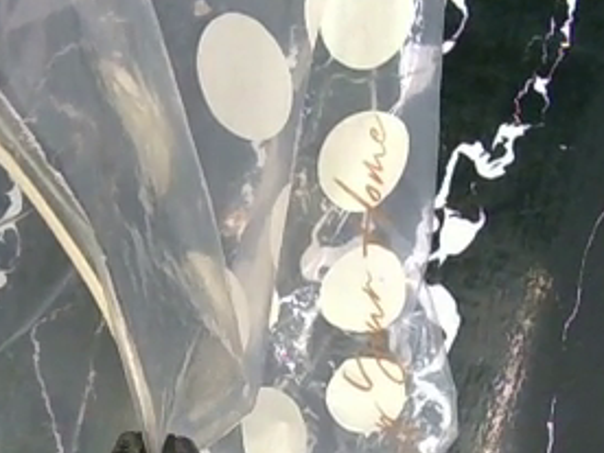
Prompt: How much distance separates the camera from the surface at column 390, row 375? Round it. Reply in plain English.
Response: Measured from the camera, the surface at column 390, row 375 is 33 cm away.

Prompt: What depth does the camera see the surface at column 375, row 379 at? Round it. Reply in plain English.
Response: The image puts the surface at column 375, row 379 at a depth of 33 cm.

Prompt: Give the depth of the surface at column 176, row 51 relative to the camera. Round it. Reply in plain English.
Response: The depth of the surface at column 176, row 51 is 32 cm.

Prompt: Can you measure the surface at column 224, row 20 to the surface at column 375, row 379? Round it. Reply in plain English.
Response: The direct distance between the surface at column 224, row 20 and the surface at column 375, row 379 works out to 14 cm.

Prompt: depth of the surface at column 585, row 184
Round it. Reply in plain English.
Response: The surface at column 585, row 184 appears at a camera distance of 34 cm.

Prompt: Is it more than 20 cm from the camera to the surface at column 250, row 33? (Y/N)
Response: Y

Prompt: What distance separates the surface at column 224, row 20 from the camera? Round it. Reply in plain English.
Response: From the lens, the surface at column 224, row 20 is about 32 cm away.

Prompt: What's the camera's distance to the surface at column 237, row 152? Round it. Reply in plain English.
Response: The camera sees the surface at column 237, row 152 at a depth of 32 cm.

